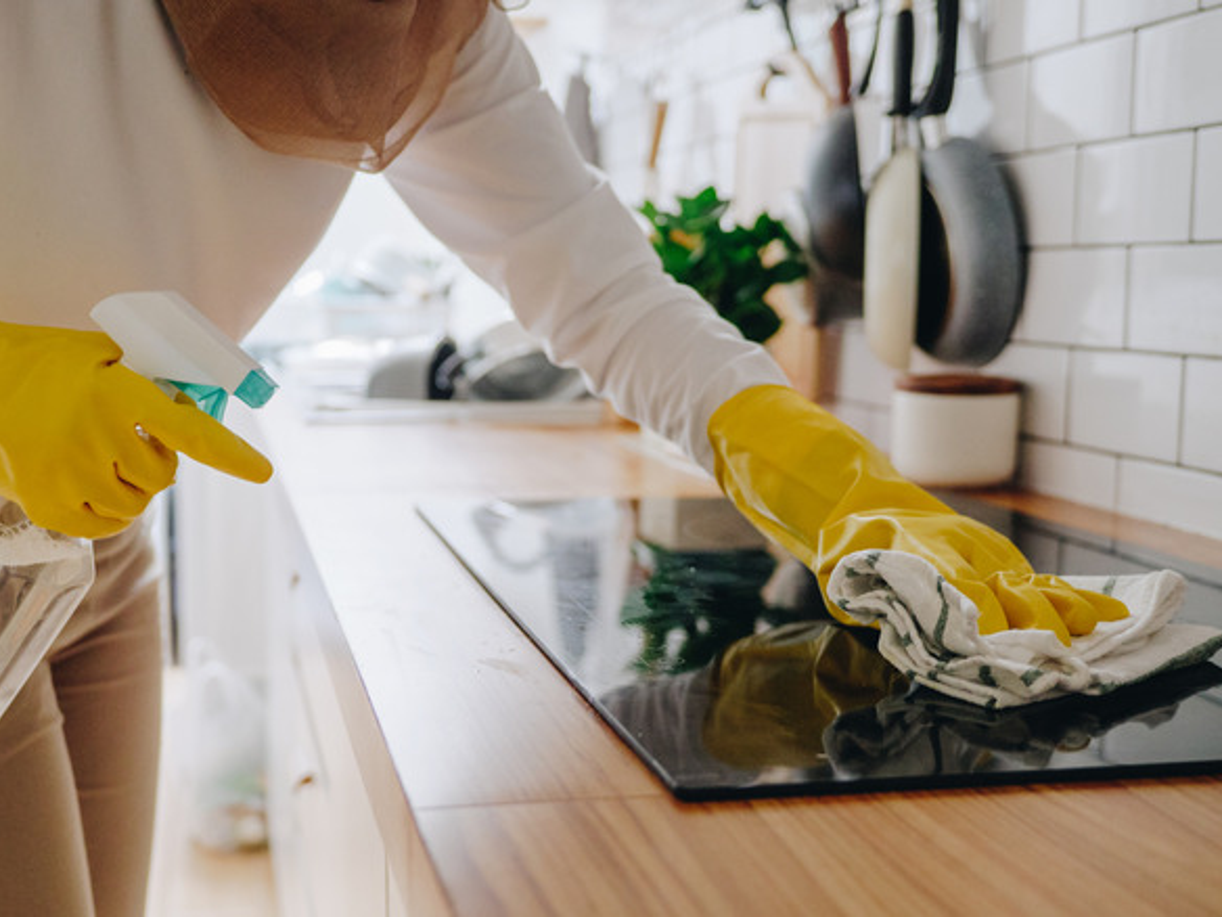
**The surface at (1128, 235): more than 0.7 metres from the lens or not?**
yes

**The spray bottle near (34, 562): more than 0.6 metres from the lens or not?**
yes

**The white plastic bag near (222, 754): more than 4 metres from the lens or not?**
no

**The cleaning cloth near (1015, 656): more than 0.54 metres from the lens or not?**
yes

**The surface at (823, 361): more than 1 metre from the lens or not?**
yes

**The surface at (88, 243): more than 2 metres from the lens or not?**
no

